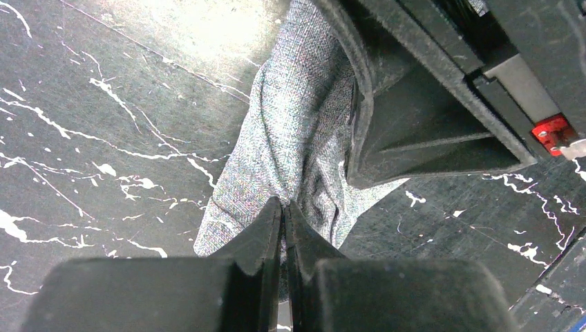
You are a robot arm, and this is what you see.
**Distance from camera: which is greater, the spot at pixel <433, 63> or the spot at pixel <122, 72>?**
spot at pixel <122, 72>

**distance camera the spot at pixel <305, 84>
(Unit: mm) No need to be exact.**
134

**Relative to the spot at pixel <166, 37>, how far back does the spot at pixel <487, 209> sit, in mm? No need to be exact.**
53

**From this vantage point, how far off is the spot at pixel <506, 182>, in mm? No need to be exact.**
195

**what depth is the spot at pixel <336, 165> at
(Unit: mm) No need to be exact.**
148

